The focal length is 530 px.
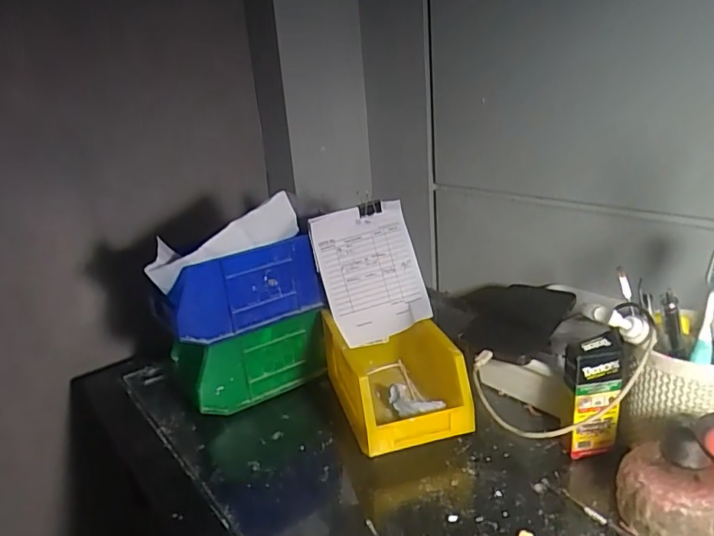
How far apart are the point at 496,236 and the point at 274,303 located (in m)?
0.342

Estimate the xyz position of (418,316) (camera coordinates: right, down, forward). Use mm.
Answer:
(64, 51, 555)

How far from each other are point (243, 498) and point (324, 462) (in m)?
0.077

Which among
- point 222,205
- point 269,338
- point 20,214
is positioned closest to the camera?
point 269,338

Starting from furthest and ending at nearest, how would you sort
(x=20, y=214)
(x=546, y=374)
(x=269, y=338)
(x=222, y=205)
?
(x=222, y=205), (x=20, y=214), (x=269, y=338), (x=546, y=374)

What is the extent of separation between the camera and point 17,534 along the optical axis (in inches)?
26.67

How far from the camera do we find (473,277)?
0.772 metres

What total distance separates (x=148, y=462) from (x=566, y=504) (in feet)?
1.238

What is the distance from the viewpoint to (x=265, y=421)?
1.792ft

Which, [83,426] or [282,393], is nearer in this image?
[282,393]

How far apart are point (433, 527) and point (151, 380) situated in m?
0.384

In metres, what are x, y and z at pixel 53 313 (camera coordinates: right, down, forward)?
(-0.395, 0.059, 0.685)

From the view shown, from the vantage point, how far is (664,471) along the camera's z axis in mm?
375

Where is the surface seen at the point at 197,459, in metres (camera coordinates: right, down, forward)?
(-0.150, 0.180, 0.497)

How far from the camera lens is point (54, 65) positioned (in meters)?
0.604

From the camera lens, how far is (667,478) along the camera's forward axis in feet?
1.216

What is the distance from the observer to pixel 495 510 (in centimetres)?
41.6

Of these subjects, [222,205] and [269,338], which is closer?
[269,338]

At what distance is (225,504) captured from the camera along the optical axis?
44.6 cm

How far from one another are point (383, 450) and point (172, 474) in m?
0.199

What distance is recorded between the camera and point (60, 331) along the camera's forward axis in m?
0.692

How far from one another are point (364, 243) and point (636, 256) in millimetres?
302

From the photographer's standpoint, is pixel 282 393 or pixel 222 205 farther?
pixel 222 205
